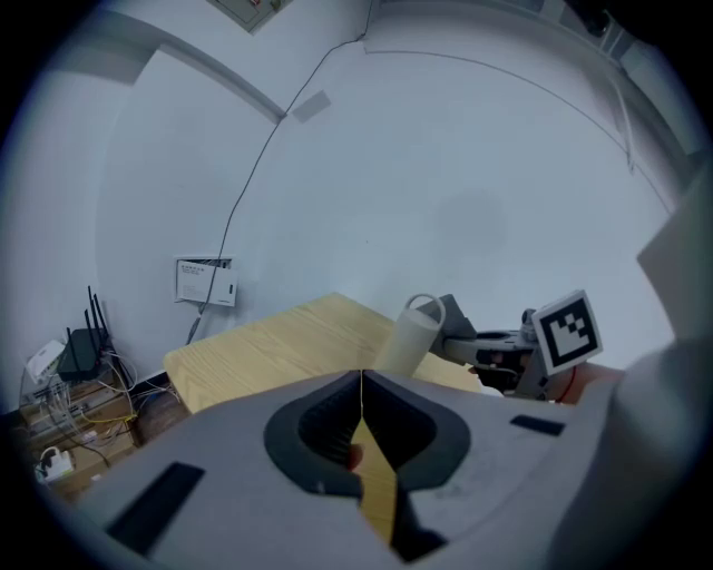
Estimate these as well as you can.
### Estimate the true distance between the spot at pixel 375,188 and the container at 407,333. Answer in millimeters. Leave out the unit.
595

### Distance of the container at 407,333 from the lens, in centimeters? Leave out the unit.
20

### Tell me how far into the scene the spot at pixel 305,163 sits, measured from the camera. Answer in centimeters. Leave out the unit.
69

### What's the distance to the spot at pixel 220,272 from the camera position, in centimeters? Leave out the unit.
65

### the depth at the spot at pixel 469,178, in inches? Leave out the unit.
19

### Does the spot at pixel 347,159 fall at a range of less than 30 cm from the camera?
no

